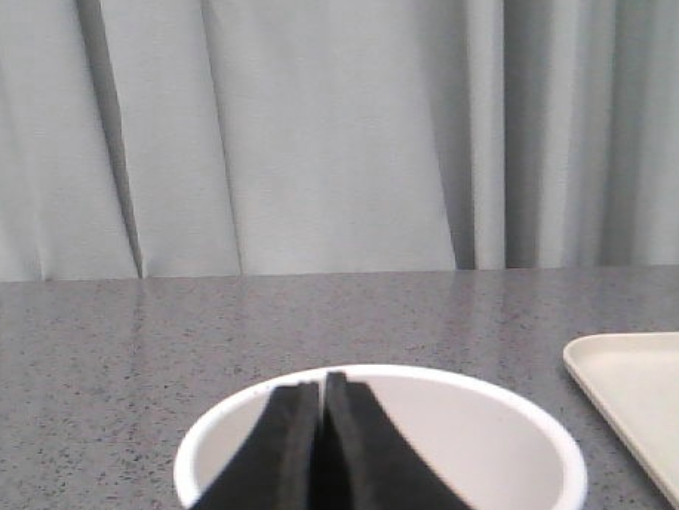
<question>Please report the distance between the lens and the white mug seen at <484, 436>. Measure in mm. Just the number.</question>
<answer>211</answer>
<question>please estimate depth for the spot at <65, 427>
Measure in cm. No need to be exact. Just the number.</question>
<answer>38</answer>
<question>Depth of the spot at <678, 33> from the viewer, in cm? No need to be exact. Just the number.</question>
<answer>61</answer>
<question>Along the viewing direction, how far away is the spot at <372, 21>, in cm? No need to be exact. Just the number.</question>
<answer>59</answer>
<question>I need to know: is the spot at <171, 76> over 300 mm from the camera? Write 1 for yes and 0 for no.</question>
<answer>1</answer>
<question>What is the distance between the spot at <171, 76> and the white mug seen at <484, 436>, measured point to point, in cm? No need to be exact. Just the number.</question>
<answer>46</answer>
